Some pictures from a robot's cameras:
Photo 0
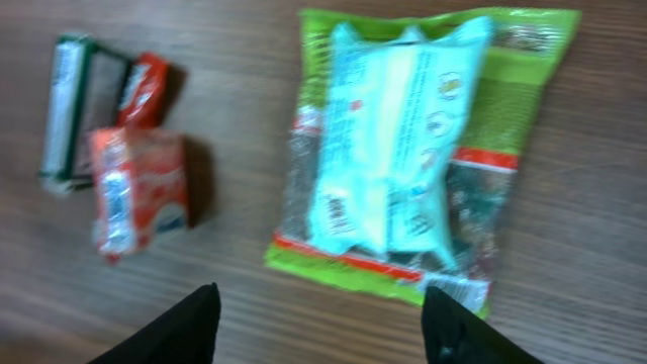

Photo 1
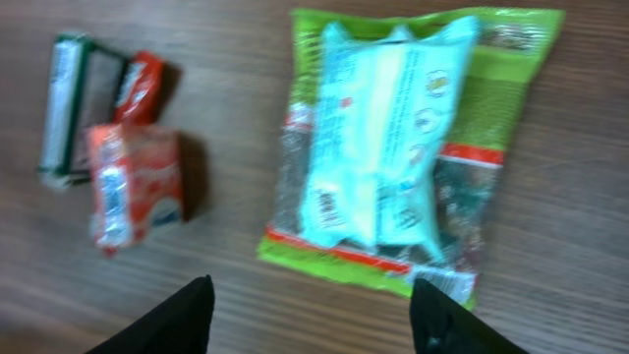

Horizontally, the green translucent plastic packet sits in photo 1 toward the right.
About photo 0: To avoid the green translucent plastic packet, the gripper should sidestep left.
